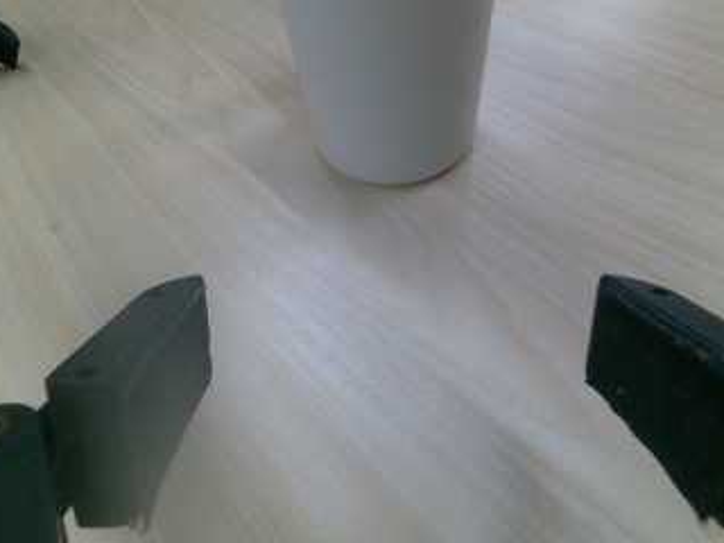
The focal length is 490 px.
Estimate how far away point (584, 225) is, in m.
0.184
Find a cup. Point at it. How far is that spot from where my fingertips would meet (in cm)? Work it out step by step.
Where the fingertips would meet: pixel (393, 299), depth: about 11.2 cm
Cup: pixel (390, 84), depth: about 16.3 cm
Forward = object depth - fingertip depth = 16.3 - 11.2 = 5.1 cm
Right of the fingertips: about 0.3 cm
Down from the fingertips: about -6.8 cm
Straight-line distance = sqrt(forward^2 + right^2 + down^2) = sqrt(5.1^2 + 0.3^2 + (-6.8)^2) = 8.5 cm
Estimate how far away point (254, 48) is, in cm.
28.1
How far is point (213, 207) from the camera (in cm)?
21.1
